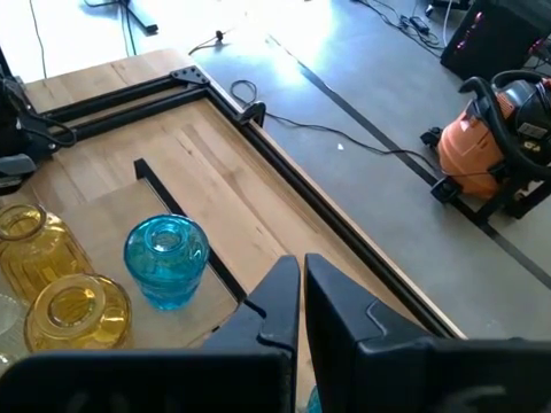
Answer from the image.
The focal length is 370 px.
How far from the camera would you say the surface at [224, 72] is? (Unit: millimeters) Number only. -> 2221
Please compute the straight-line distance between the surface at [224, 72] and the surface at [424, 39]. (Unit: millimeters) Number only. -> 1736
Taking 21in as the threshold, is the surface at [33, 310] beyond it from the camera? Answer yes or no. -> no
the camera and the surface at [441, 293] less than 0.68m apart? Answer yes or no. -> no
